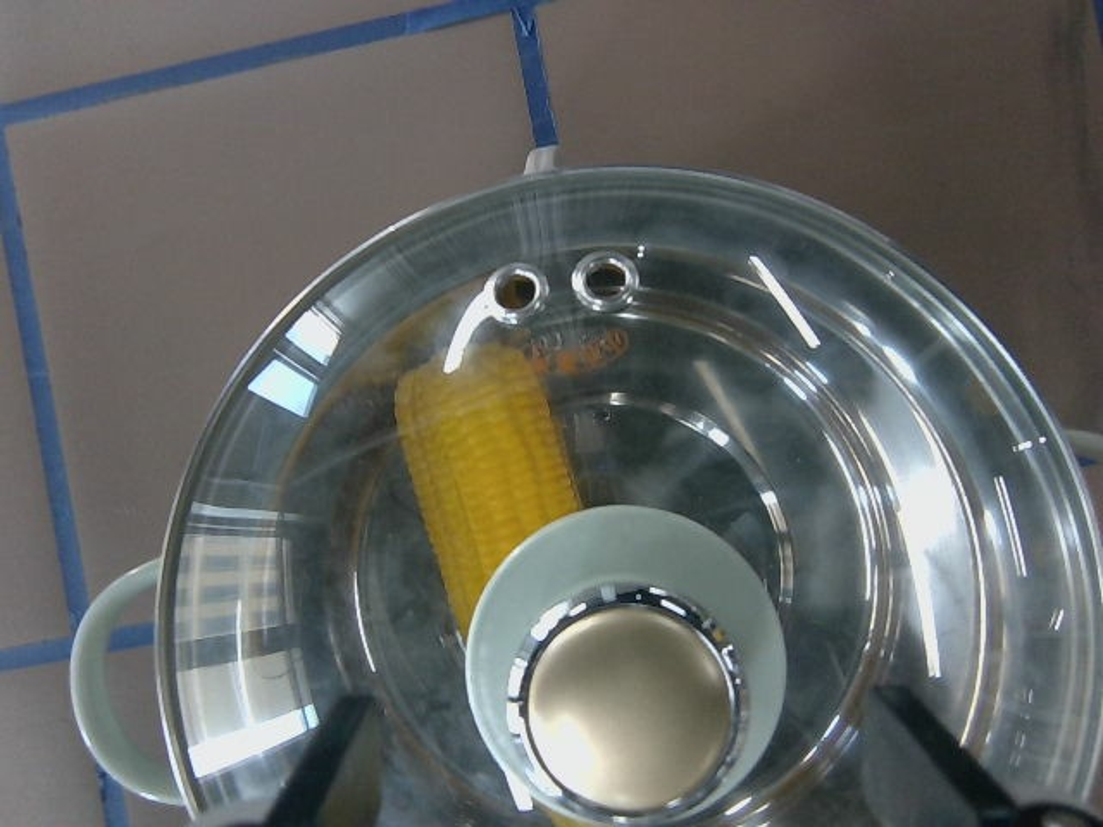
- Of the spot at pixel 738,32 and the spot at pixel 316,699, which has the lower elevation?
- It's the spot at pixel 738,32.
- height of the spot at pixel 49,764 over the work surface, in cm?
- Its height is 0.0 centimetres.
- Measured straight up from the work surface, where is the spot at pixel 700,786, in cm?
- It's 19.3 centimetres up.
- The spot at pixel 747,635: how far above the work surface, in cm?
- It's 17.5 centimetres up.
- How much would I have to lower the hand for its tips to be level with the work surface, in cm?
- The drop is 17.9 centimetres.
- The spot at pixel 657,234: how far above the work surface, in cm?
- It's 12.6 centimetres up.
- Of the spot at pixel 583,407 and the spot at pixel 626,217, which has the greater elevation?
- The spot at pixel 626,217 is higher.
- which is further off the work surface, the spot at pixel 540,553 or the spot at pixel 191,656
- The spot at pixel 540,553 is higher.
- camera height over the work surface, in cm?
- It's 33.9 centimetres up.
